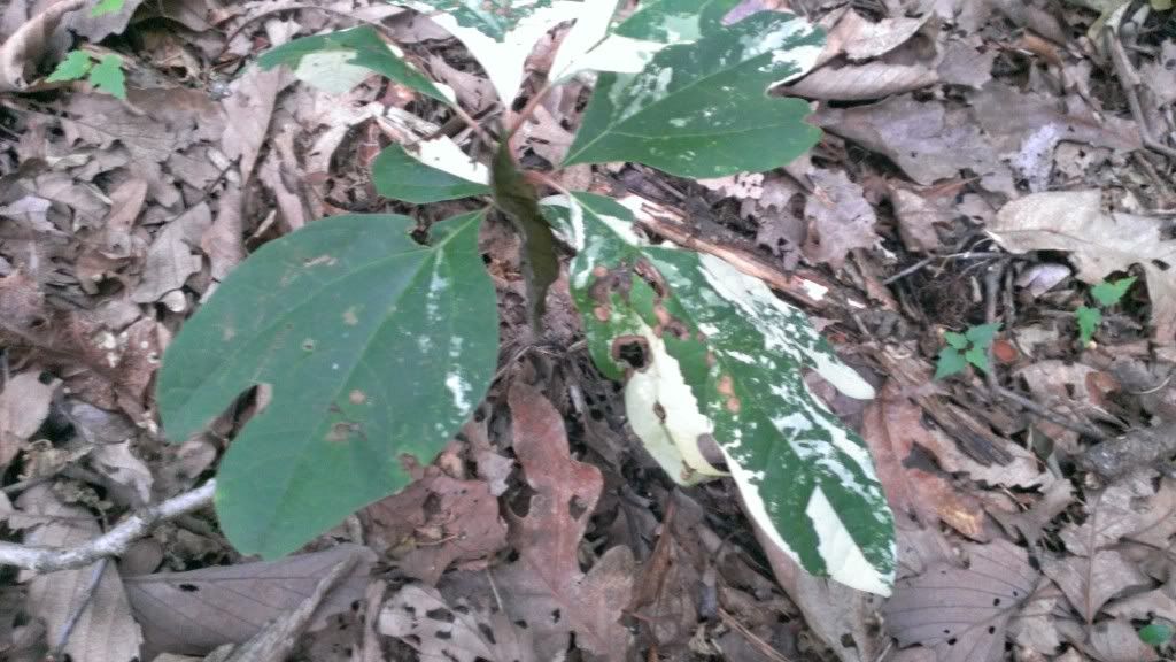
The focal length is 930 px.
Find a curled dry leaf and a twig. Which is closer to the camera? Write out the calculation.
Curled dry leaf: at (237, 598), depth ≈ 24.2 cm
Twig: at (1051, 415), depth ≈ 32.2 cm
Depths: 24.2 < 32.2
Closer: curled dry leaf
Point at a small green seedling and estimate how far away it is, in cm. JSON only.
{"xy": [93, 72], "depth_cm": 30.3}
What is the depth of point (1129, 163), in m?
0.382
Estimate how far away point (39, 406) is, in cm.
25.2
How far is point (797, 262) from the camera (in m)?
0.325
